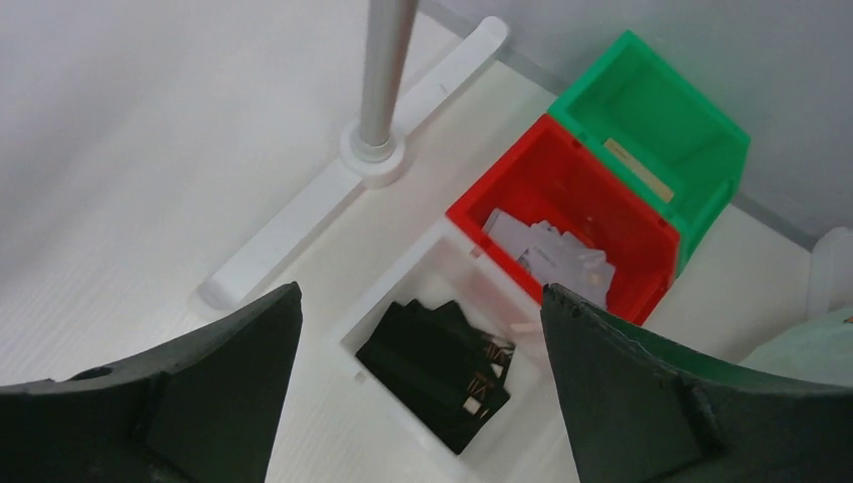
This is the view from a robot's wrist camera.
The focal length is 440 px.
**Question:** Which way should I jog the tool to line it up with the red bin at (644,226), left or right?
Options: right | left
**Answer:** right

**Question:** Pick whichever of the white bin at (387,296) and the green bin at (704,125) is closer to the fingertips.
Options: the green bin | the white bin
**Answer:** the white bin

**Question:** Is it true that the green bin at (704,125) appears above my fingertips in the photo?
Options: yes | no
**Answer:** yes

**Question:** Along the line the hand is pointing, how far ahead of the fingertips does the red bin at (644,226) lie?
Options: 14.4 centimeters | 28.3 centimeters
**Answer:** 14.4 centimeters

